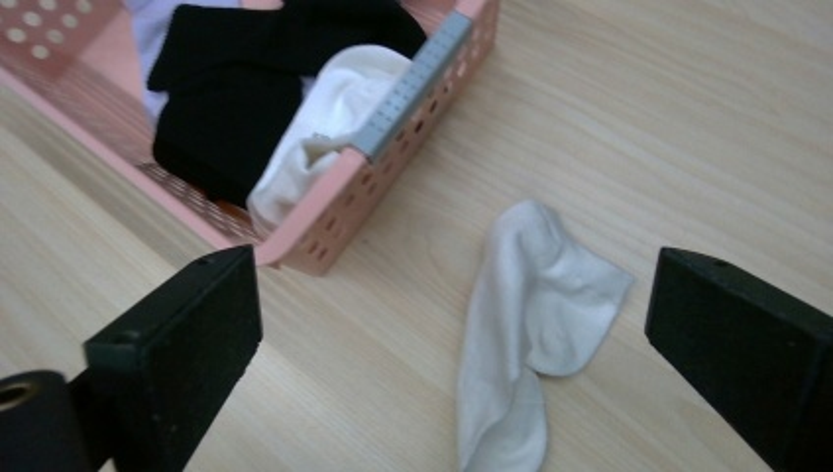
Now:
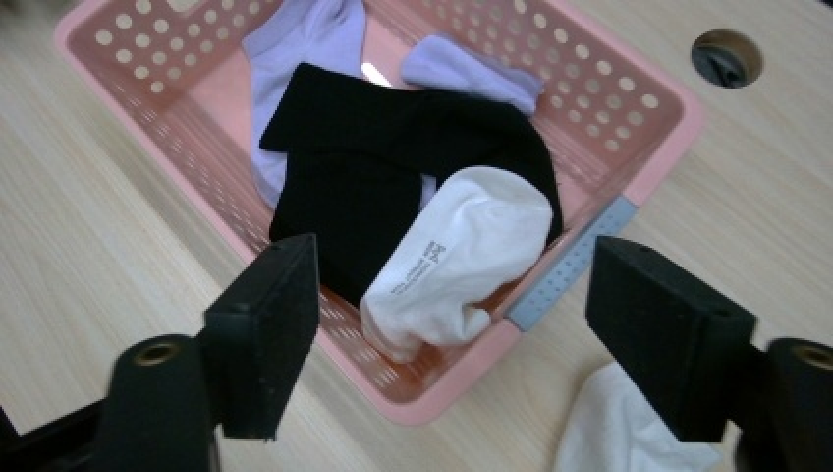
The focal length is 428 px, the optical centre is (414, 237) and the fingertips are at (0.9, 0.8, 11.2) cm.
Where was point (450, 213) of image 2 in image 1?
[330, 103]
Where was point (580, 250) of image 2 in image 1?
[416, 68]
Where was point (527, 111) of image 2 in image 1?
out of view
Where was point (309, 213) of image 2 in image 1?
[189, 127]
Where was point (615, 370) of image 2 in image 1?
[512, 210]
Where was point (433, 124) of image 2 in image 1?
[300, 23]
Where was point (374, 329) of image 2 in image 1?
[259, 219]
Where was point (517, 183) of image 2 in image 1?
[387, 57]
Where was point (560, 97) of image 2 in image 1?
out of view
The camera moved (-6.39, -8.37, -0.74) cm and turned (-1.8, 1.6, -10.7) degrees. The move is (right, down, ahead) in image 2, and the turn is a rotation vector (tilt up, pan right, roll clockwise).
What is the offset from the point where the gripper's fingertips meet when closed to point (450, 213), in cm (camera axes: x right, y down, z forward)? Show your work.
In image 1: (330, 103)
Lens distortion: small
Corrected for the turn = (330, 103) rotated by (1.8, -1.6, 10.7) degrees = (345, 73)
Disparity in y = 73 - 213 = -140 px
Pixels from centre = 73 - 237 = -164 px
Depth = (focal length * move down - pixels from centre * move ahead) / disparity = (428 * (-8.37) - (-164) * (-0.74)) / (-140) = (-3582.36 - 121.36) / (-140) = -3703.72 / (-140) = 26.5 cm
Right of the camera = (x - centre x) * depth / focal length = (450 - 414) * 26.5 / 428 = 2.2 cm
Down from the camera = (y - centre y) * depth / focal length = (213 - 237) * 26.5 / 428 = -1.5 cm
Offset = (right, down, depth) - fingertips = (2.2, -1.5, 26.5) - (0.9, 0.8, 11.2) = (1.3, -2.3, 15.3) cm
Would closing now pinch that exact spot? no
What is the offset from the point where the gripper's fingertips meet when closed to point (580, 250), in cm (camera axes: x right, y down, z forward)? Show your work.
In image 1: (416, 68)
Lens distortion: small
Corrected for the turn = (416, 68) rotated by (1.8, -1.6, 10.7) degrees = (437, 55)
Disparity in y = 55 - 250 = -195 px
Pixels from centre = 55 - 237 = -182 px
Depth = (focal length * move down - pixels from centre * move ahead) / disparity = (428 * (-8.37) - (-182) * (-0.74)) / (-195) = (-3582.36 - 134.68) / (-195) = -3717.04 / (-195) = 19.1 cm
Right of the camera = (x - centre x) * depth / focal length = (580 - 414) * 19.1 / 428 = 7.4 cm
Down from the camera = (y - centre y) * depth / focal length = (250 - 237) * 19.1 / 428 = 0.6 cm
Offset = (right, down, depth) - fingertips = (7.4, 0.6, 19.1) - (0.9, 0.8, 11.2) = (6.5, -0.2, 7.9) cm
Would closing now pinch that exact spot? no
